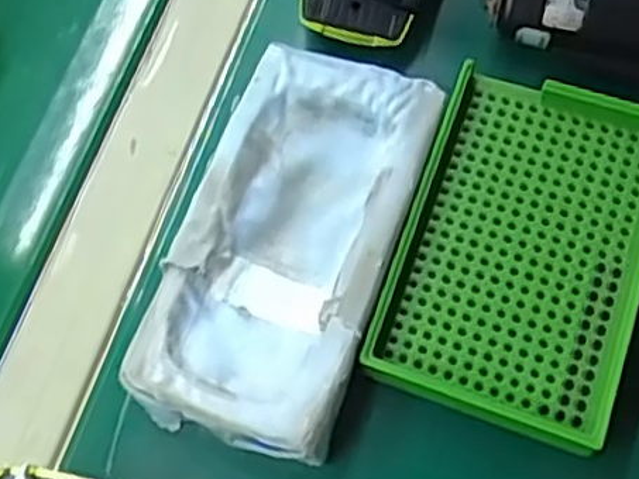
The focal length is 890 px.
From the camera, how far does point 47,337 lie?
37.7cm

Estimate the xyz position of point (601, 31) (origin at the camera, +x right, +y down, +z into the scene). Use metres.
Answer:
(0.116, -0.086, 0.369)

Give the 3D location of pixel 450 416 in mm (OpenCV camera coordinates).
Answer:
(50, 68, 354)

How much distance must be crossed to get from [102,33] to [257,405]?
213 millimetres

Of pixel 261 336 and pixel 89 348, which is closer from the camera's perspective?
pixel 261 336

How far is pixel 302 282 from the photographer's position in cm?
35.8

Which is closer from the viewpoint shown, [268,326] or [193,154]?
[268,326]

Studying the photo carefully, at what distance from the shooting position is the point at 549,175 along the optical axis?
369mm

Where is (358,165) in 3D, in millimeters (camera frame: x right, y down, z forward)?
(16, -31, 367)

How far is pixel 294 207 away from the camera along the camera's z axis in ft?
1.212

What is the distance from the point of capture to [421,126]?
0.363 m

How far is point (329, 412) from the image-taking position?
0.332 meters

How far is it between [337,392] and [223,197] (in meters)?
0.089

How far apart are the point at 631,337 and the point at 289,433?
0.133 m

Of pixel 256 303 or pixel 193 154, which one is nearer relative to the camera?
pixel 256 303

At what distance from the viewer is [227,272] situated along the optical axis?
1.174 ft

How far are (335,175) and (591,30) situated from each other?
0.400 ft

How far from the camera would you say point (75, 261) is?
0.383 m

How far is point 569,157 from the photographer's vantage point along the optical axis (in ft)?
1.218

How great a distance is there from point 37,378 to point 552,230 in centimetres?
22.1

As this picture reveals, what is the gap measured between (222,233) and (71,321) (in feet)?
0.265
